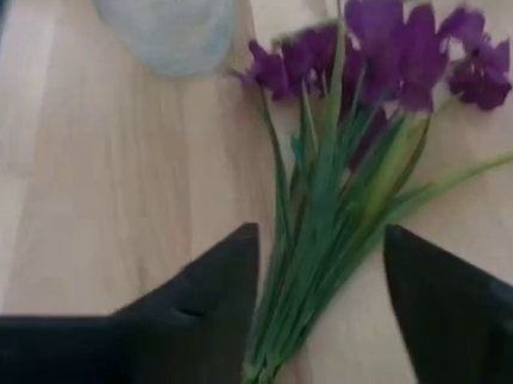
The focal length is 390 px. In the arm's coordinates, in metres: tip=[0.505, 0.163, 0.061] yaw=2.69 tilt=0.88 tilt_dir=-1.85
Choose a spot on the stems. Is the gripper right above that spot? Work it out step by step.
Stems: pixel (316, 224)
Going straight down, the gripper lands at: (341, 282)
Offset right in the image ≈ -0.008 m
Offset up in the image ≈ 0.022 m
Image right, in the arm's axes = (cos(yaw), sin(yaw)) = (cos(2.69), sin(2.69)) = (-0.900, 0.436)
Image up, in the arm's axes = (-sin(yaw), cos(yaw)) = (-0.436, -0.900)
Move = offset right · image right + offset up · image up = -0.008 · (-0.900, 0.436) + 0.022 · (-0.436, -0.900) = (-0.002, -0.023) m
New position = tip + move = (0.505, 0.163) + (-0.002, -0.023) = (0.503, 0.140) m
Length of the move = √((-0.002)² + (-0.023)²) = 0.023 m
Lined up (within 0.02 m)? 0.023 ≥ 0.02, so no
